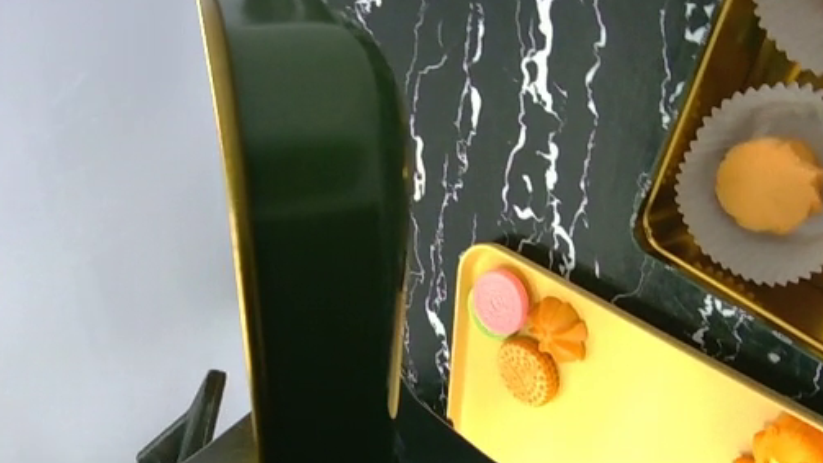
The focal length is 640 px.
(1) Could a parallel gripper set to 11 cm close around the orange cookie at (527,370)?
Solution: yep
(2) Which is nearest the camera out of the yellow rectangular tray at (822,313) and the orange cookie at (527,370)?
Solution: The yellow rectangular tray is closer to the camera.
